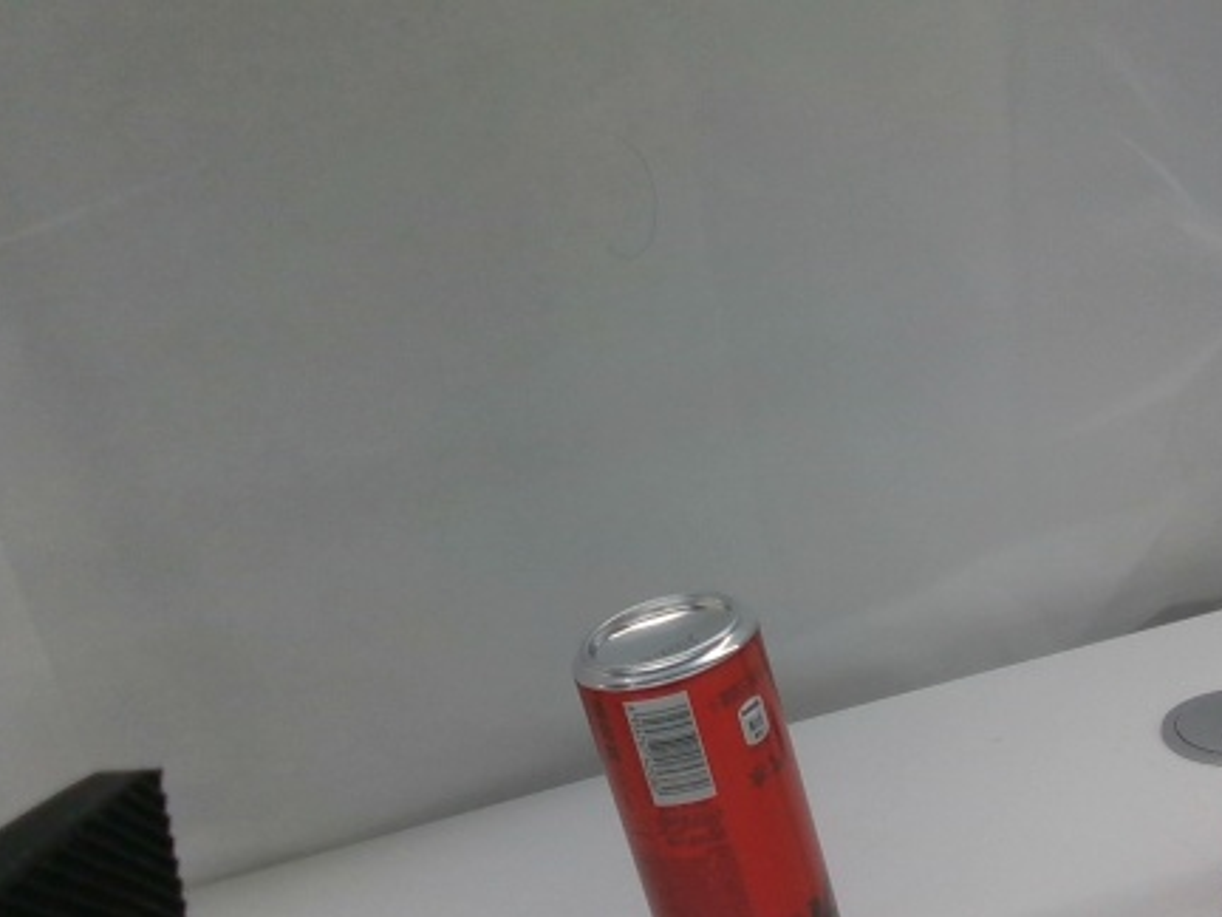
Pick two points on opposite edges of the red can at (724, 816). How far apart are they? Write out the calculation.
Actual size ≈ 5.1 cm
Edges: (629, 843), (803, 794)
Apparent size = √((803 - 629)² + (843 - 794)²) = 181 px
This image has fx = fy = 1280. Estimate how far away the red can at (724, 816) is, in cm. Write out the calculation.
Depth = focal length × actual size / apparent size = 1280 × 5.1 / 181 = 36.1 cm
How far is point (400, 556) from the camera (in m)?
0.59
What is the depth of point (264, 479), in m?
0.57
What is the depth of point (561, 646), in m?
0.61
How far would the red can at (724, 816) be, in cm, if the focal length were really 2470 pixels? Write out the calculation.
Depth = focal length × actual size / apparent size = 2470 × 5.1 / 181 = 69.6 cm
